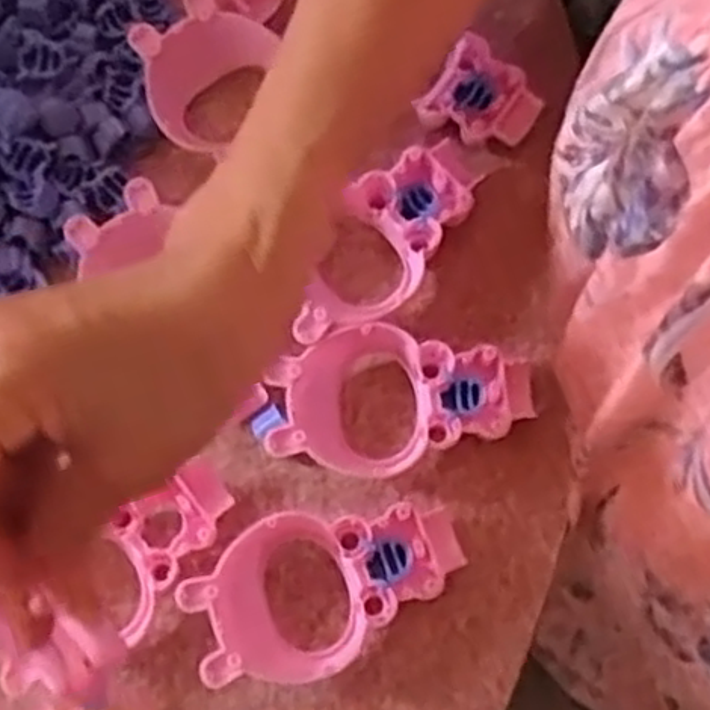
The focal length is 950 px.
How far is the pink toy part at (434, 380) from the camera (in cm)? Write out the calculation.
Opposite edges: (293, 362), (533, 416)
Actual span: about 9.8 cm
Span in the image = sqrt((533 - 293)^2 + (416 - 362)^2) = 246 px
Distance from the camera = focal length * actual span / span in the image = 950 * 9.8 / 246 = 37.8 cm
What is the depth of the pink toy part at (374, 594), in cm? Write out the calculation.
Opposite edges: (180, 607), (452, 521)
Actual span: about 10.9 cm
Span in the image = sqrt((452 - 180)^2 + (607 - 521)^2) = 285 px
Distance from the camera = focal length * actual span / span in the image = 950 * 10.9 / 285 = 36.3 cm
